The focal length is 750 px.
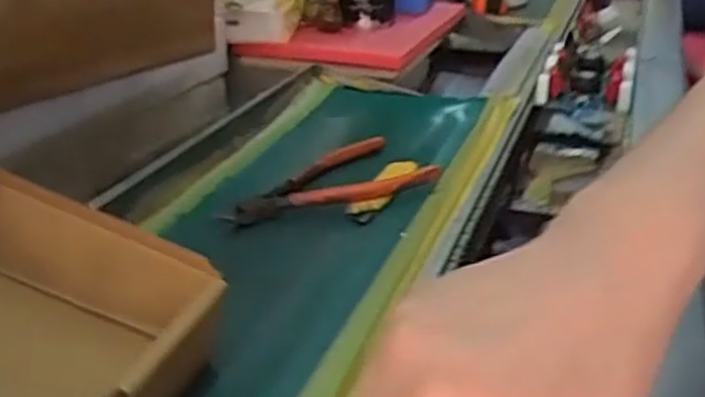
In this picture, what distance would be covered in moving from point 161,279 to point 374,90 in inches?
16.52

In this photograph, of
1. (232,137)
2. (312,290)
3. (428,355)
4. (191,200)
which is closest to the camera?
(428,355)

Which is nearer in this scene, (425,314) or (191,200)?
(425,314)

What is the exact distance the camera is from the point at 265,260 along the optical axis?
442mm

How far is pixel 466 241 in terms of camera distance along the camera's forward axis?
481mm

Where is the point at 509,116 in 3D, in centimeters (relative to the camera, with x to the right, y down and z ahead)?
(14.0, -7.3, 66.7)

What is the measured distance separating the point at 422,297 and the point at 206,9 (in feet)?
1.59

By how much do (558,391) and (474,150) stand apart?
1.220ft

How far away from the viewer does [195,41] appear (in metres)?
0.67

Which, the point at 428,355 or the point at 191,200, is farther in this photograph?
the point at 191,200

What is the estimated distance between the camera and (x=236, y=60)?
824 millimetres

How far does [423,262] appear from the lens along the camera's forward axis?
16.75 inches

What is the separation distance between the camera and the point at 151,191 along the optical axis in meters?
0.49

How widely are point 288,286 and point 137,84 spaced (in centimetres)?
30.9

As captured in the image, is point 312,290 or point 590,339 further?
point 312,290

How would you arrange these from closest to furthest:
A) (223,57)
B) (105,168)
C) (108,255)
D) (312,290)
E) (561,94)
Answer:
(108,255)
(312,290)
(105,168)
(561,94)
(223,57)

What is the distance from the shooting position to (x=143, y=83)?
653 mm

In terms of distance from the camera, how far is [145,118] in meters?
0.69

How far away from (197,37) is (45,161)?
168mm

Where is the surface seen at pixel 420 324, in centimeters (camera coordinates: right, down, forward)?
(2.0, 3.8, 22.2)

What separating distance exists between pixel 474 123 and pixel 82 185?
35.0cm

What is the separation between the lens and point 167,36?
2.117 feet

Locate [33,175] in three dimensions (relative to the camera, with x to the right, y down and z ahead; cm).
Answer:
(-26.5, -1.9, 62.0)
